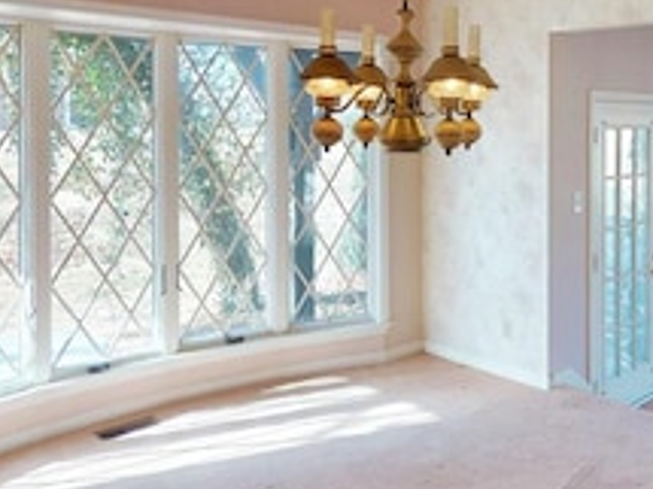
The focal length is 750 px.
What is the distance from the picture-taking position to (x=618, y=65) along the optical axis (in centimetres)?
468

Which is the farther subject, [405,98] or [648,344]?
[648,344]

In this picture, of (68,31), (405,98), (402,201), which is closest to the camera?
(405,98)

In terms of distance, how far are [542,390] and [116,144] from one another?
2773 millimetres

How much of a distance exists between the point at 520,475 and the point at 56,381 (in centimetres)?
235

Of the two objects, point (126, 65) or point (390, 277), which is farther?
point (390, 277)

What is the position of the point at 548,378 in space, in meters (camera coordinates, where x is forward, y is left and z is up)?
(4.51, -1.37, -0.80)

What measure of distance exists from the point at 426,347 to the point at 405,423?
1.25 m

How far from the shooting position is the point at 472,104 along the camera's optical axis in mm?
2217

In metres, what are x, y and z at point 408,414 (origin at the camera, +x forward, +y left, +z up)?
(4.24, -0.49, -0.89)

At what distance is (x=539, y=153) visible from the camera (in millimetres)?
4381

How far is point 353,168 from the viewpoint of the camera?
16.5 ft

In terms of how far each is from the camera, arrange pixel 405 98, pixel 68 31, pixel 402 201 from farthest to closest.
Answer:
pixel 402 201, pixel 68 31, pixel 405 98

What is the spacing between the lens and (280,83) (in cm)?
466

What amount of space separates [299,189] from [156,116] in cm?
97

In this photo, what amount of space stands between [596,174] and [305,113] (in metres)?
1.92

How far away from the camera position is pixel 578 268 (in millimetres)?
4647

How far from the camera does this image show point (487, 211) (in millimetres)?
4757

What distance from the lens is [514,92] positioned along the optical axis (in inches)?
175

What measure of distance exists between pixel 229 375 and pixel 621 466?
230cm

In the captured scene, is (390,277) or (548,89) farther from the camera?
(390,277)

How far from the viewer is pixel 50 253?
4.17 meters

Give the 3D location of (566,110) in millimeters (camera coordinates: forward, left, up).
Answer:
(4413, -1506, 829)
